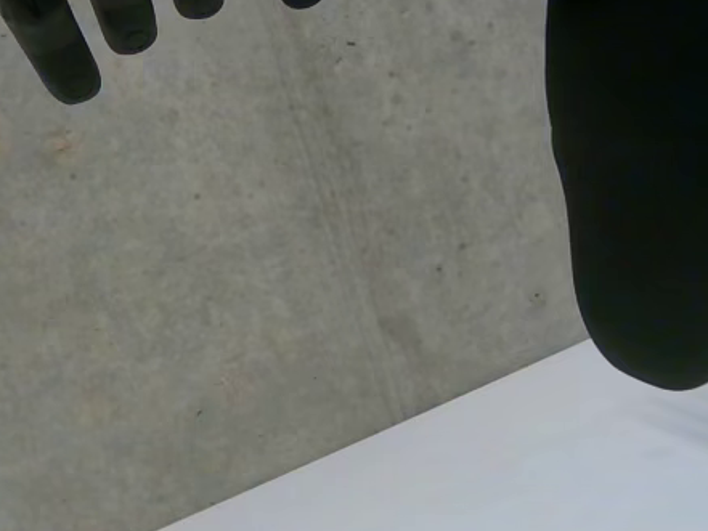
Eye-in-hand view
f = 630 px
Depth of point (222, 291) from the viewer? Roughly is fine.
66 cm.
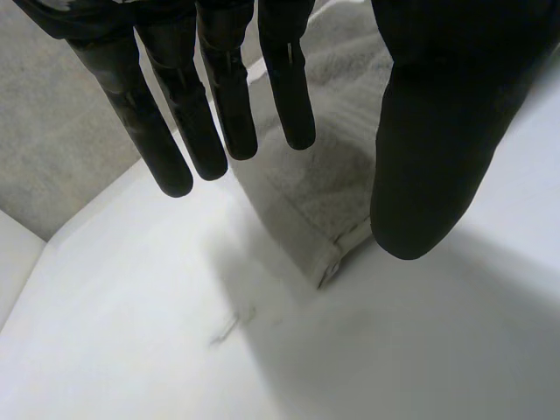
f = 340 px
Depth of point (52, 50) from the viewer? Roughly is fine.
55 cm.
